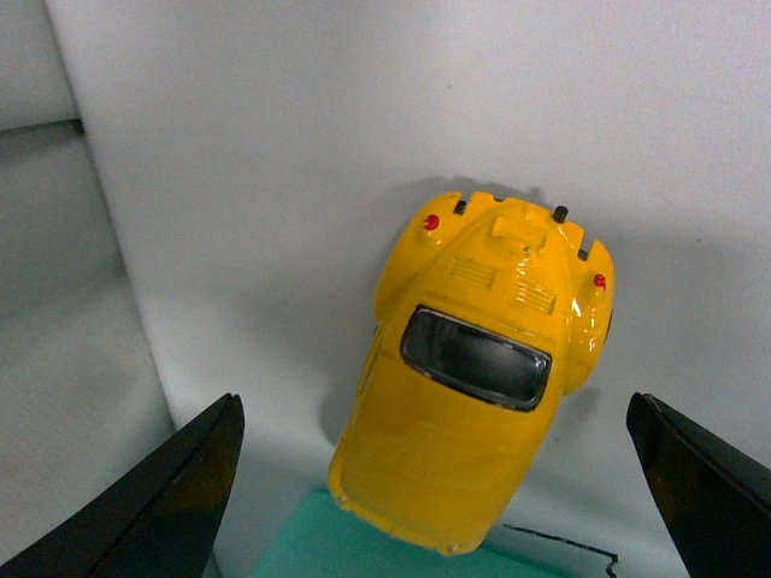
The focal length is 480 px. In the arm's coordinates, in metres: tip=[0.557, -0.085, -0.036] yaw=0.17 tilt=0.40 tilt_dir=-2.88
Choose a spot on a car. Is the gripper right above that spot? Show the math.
Car: pixel (476, 385)
Where the gripper would land: (427, 397)
Gap right in the image ≈ 0.010 m
Gap up in the image ≈ 0.013 m
Image right, in the arm's axes = (cos(yaw), sin(yaw)) = (cos(0.17), sin(0.17)) = (0.986, 0.169)
Image up, in the arm's axes = (-sin(yaw), cos(yaw)) = (-0.169, 0.986)
Move = gap right × image right + gap up × image up = 0.010 × (0.986, 0.169) + 0.013 × (-0.169, 0.986) = (0.008, 0.015) m
Goal = tip + move = (0.557, -0.085) + (0.008, 0.015) = (0.565, -0.070) m
Length of the move = √(0.008² + 0.015²) = 0.017 m
Lined up (within 0.02 m)? 0.017 < 0.02, so yes
